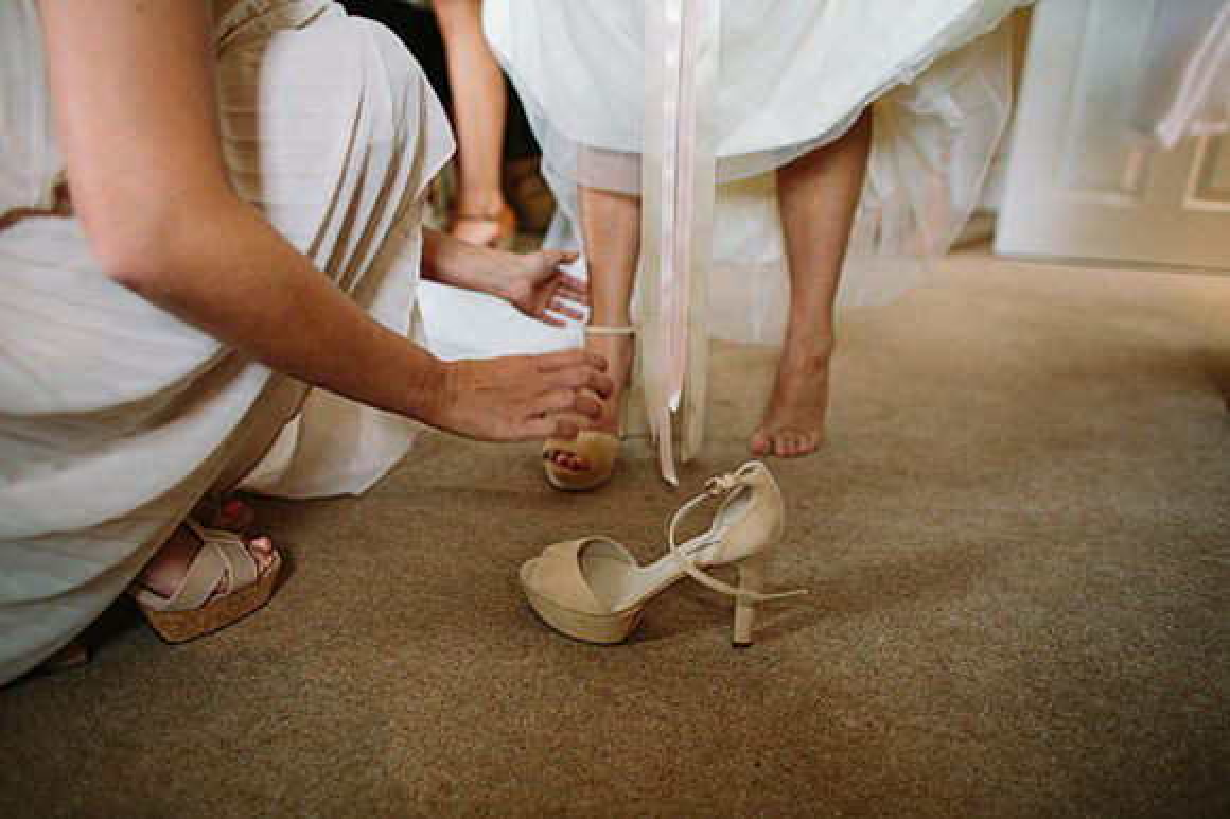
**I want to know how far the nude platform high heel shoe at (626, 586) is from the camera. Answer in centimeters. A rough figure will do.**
Close to 76 centimeters.

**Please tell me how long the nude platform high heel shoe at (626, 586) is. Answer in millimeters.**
220 millimeters, roughly.

